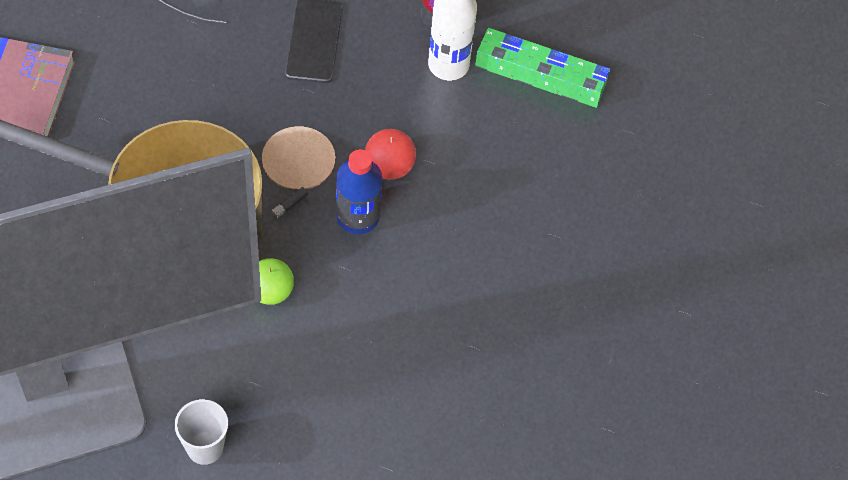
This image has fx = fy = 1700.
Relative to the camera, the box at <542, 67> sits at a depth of 8.0 ft.
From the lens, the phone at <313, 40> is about 8.1 ft away.
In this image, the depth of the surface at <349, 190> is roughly 7.3 ft.
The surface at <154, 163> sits 7.6 ft from the camera.
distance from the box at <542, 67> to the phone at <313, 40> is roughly 1.1 ft
